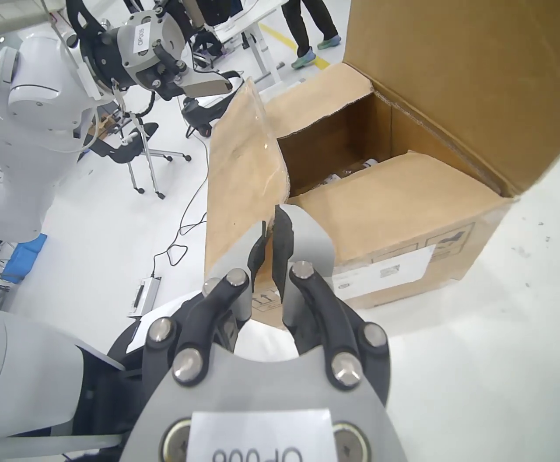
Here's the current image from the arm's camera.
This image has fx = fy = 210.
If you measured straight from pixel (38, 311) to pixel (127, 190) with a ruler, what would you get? 1.49 meters.
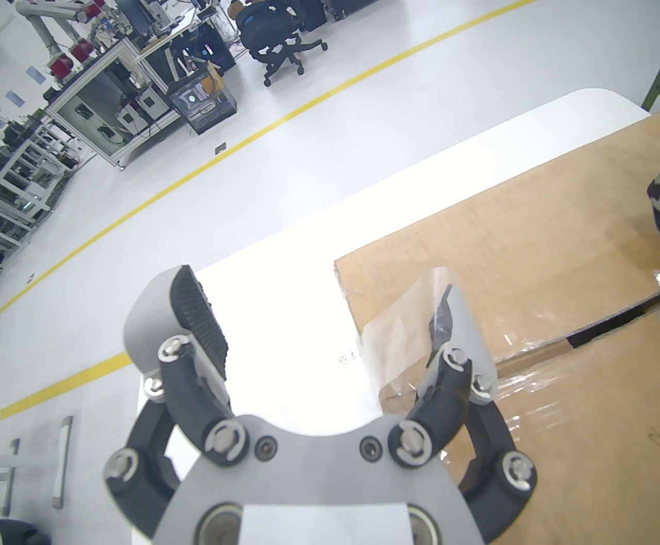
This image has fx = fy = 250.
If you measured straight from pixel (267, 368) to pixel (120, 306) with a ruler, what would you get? 1.82 meters.
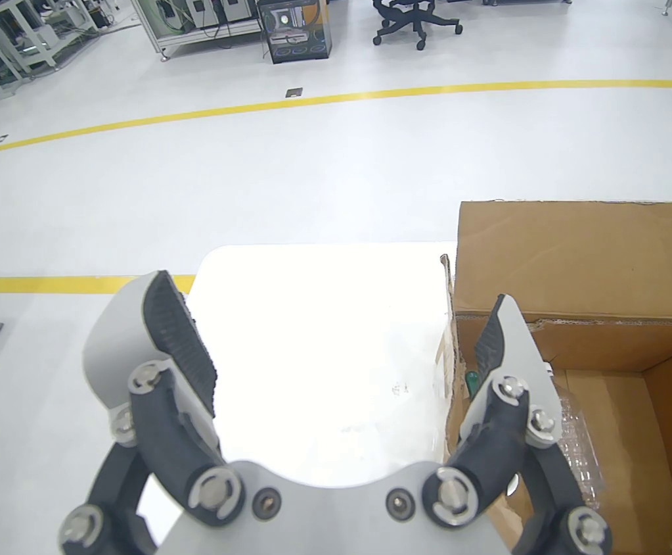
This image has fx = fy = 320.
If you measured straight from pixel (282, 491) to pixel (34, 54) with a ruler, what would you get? 5.26 meters.
